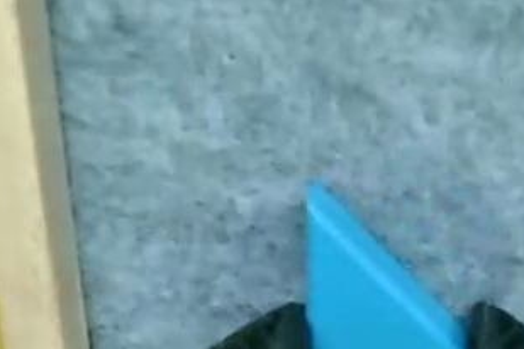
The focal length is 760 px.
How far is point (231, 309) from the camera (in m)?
0.118
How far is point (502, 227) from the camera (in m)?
0.111
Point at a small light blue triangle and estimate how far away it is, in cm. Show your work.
Location: (363, 282)
Endpoints: (309, 324), (458, 322)
Apparent span = sqrt((458 - 309)^2 + (324 - 322)^2) = 149 px
Real span ≈ 2.2 cm
Distance from the camera = focal length * real span / apparent span = 760 * 2.2 / 149 = 11.2 cm
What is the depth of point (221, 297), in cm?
11.8
